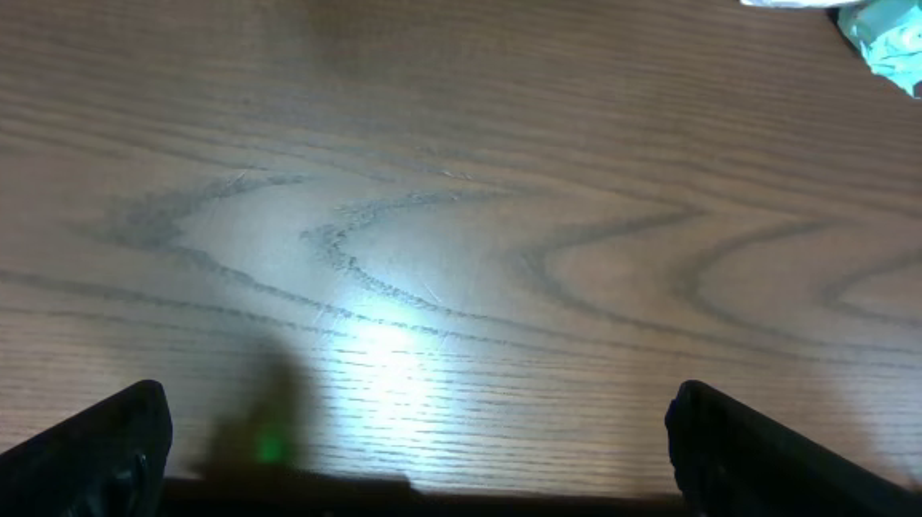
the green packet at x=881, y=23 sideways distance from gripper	Right: 21 centimetres
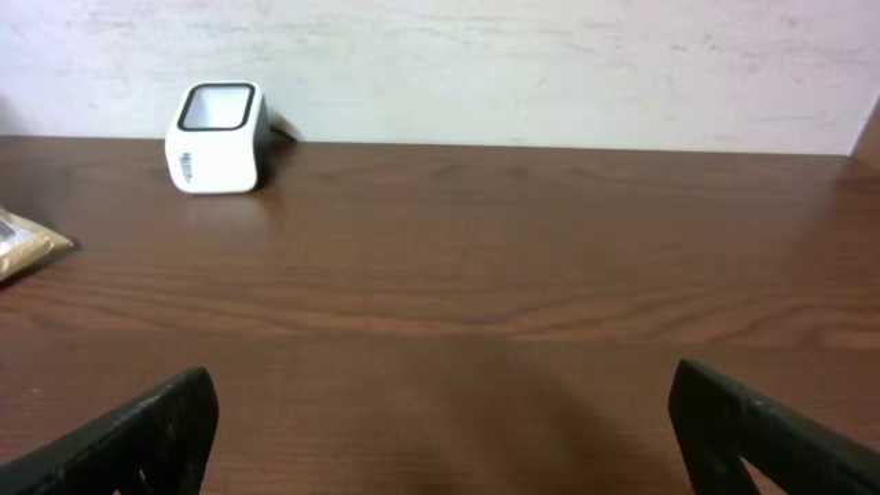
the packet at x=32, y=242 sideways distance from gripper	Left: 33 centimetres
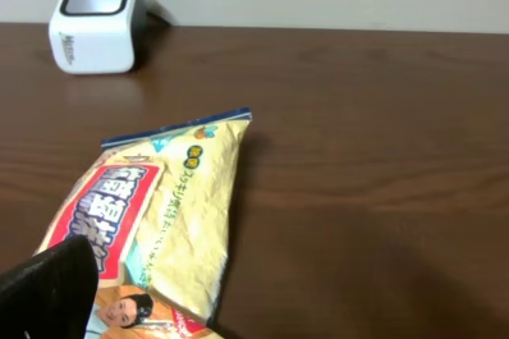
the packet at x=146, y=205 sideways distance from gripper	Left: 9 centimetres
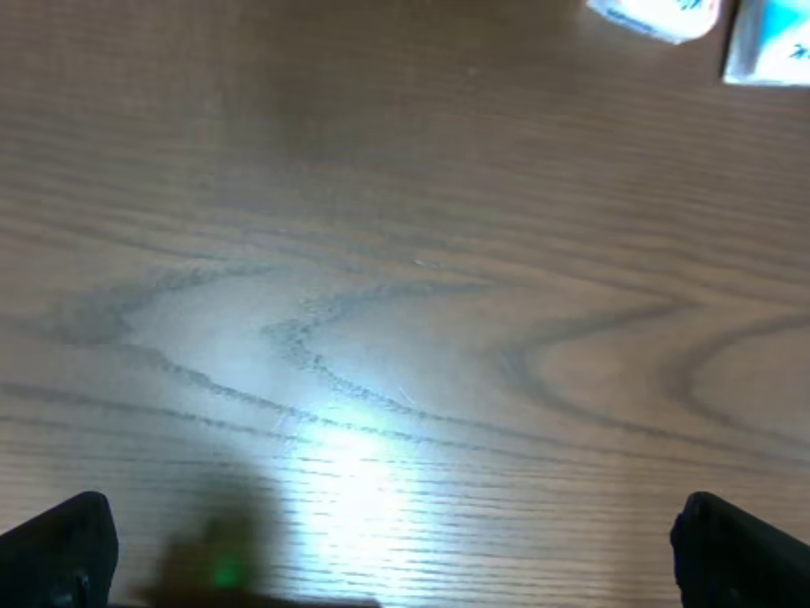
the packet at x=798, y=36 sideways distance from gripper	Right: 18 centimetres
